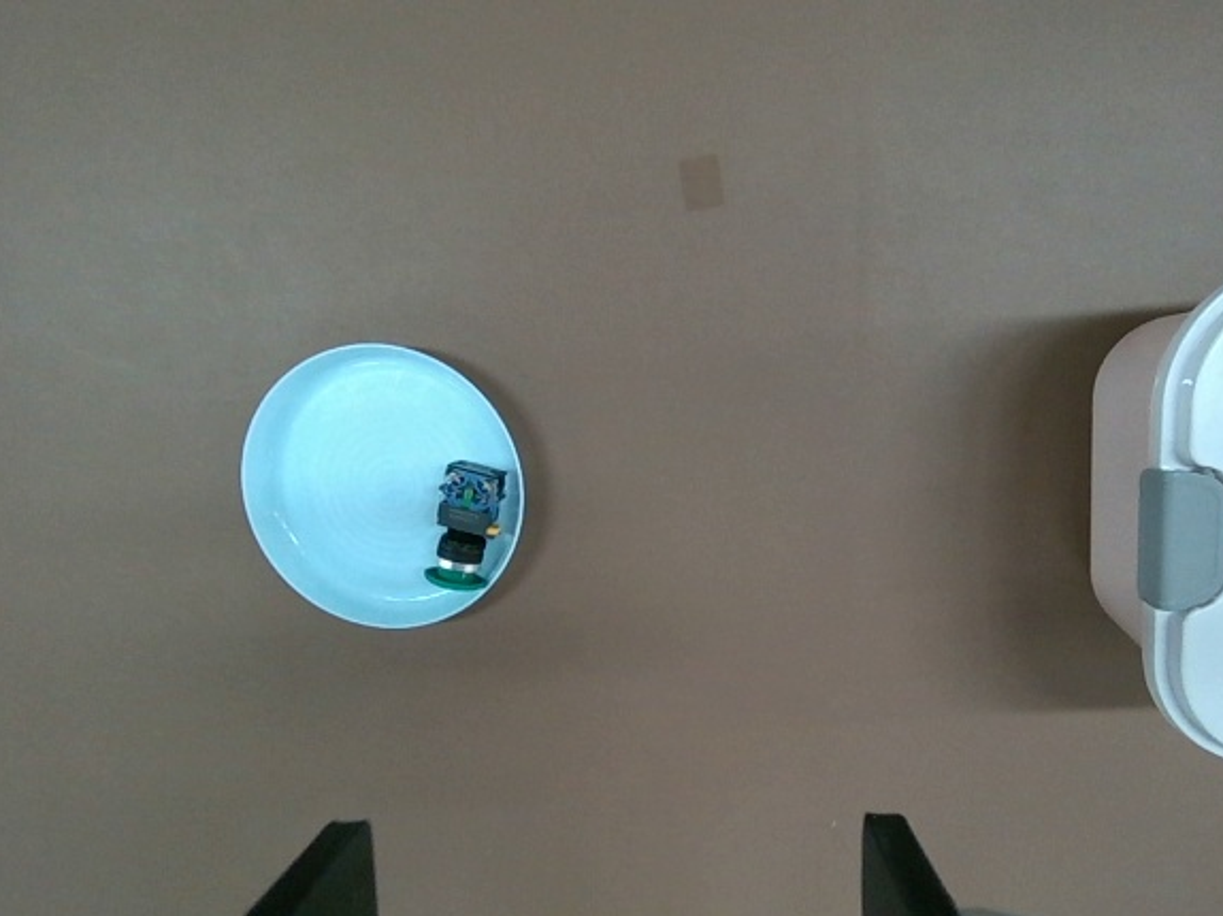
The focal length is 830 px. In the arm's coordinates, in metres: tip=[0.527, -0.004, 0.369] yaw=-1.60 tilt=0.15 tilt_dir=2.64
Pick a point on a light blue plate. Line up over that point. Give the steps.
Light blue plate: at (354, 435)
Where the gripper would land: (700, 486)
Error right in the picture ≈ -0.225 m
Error up in the picture ≈ 0.035 m
Picture right, in the arm's axes = (cos(yaw), sin(yaw)) = (cos(-1.60), sin(-1.60)) = (-0.029, -1.000)
Picture up, in the arm's axes = (-sin(yaw), cos(yaw)) = (1.000, -0.029)
Move = error right × picture right + error up × picture up = -0.225 × (-0.029, -1.000) + 0.035 × (1.000, -0.029) = (0.042, 0.224) m
Target = tip + move = (0.527, -0.004) + (0.042, 0.224) = (0.569, 0.220) m
Distance to move = √(0.042² + 0.224²) = 0.228 m
Lined up before the move (within 0.02 m)? 0.228 ≥ 0.02, so no
